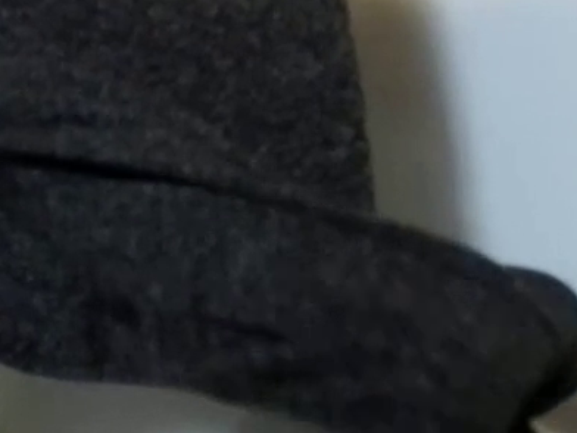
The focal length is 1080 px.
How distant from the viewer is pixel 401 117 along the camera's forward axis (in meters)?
0.26

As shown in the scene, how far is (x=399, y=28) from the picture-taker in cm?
26.7

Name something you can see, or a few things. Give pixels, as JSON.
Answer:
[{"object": "black tennis hat", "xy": [75, 28]}]

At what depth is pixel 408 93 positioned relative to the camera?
26.0cm

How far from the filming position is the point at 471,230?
23.6 cm
